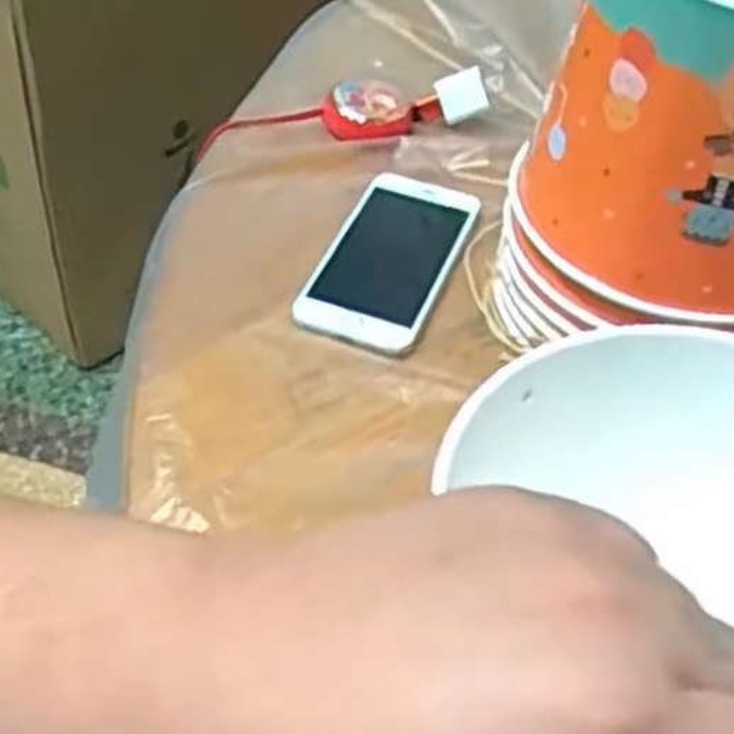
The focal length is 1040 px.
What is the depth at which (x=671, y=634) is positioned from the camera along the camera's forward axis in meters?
0.21

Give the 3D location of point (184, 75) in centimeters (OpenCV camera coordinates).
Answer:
(-24.1, -38.4, 136.9)

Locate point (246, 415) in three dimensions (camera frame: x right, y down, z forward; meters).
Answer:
(-0.057, 0.023, 0.491)

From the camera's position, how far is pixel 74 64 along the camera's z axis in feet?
4.23

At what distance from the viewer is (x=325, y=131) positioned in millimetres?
635

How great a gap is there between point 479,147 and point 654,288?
0.21 meters

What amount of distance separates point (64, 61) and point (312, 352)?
3.044 feet

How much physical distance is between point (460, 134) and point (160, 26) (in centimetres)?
75.8

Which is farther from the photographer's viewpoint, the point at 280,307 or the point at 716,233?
the point at 280,307

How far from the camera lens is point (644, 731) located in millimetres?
193

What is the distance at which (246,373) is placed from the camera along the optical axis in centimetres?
49.6

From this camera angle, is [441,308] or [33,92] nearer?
[441,308]

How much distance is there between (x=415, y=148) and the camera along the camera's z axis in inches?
24.66

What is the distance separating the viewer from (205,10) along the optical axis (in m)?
1.29

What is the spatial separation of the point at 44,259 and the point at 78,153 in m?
0.24

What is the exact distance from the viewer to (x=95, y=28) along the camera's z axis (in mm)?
1256

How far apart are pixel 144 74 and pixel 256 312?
915 millimetres

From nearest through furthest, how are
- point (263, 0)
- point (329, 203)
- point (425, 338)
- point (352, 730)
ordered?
point (352, 730), point (425, 338), point (329, 203), point (263, 0)

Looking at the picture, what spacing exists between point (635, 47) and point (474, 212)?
0.629ft

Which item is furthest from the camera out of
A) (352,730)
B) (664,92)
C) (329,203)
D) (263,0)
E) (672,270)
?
(263,0)

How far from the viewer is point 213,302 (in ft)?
1.74

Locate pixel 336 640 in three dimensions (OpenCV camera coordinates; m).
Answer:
(-0.006, 0.055, 0.210)

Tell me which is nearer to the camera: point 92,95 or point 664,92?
point 664,92
